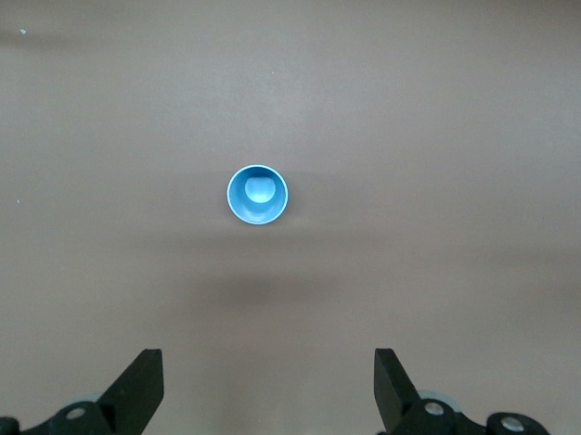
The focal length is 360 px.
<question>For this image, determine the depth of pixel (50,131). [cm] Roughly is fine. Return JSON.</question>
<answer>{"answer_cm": 54}</answer>
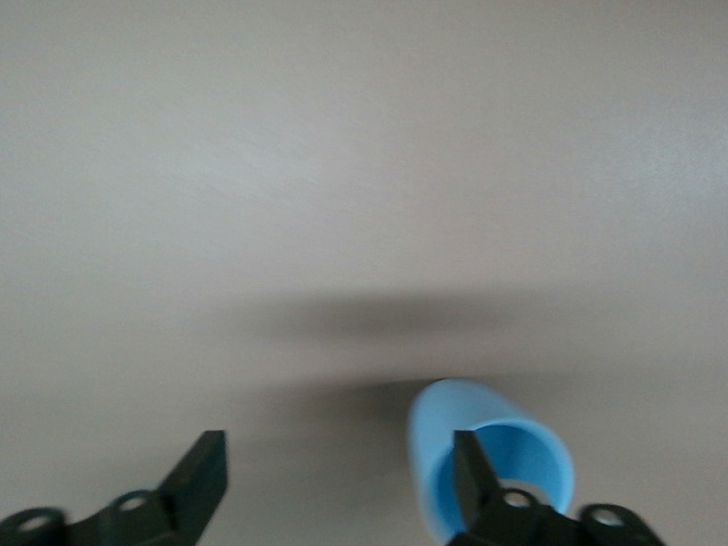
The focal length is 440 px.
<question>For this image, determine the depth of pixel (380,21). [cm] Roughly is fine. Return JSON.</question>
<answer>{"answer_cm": 30}</answer>
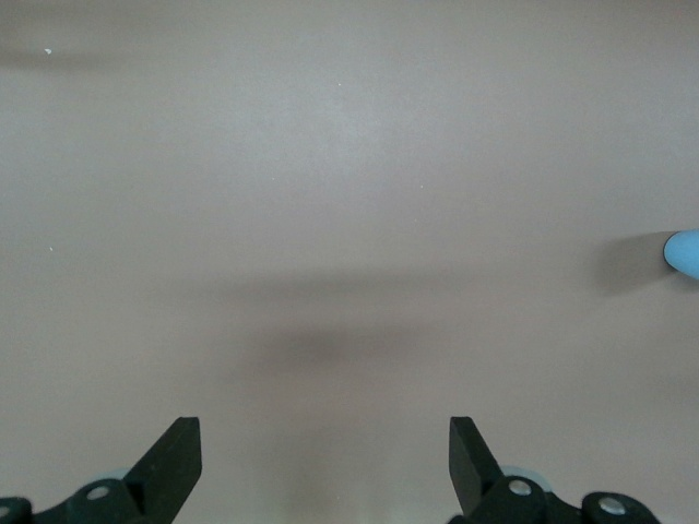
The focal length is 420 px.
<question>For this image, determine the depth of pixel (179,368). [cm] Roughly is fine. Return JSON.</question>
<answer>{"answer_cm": 60}</answer>
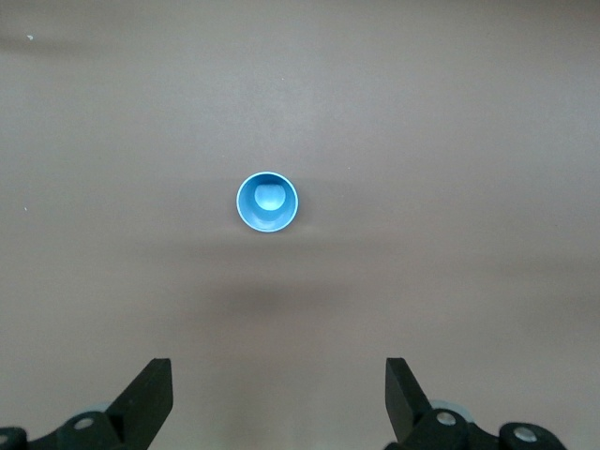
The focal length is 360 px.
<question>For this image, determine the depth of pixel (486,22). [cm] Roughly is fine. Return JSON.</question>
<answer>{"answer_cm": 54}</answer>
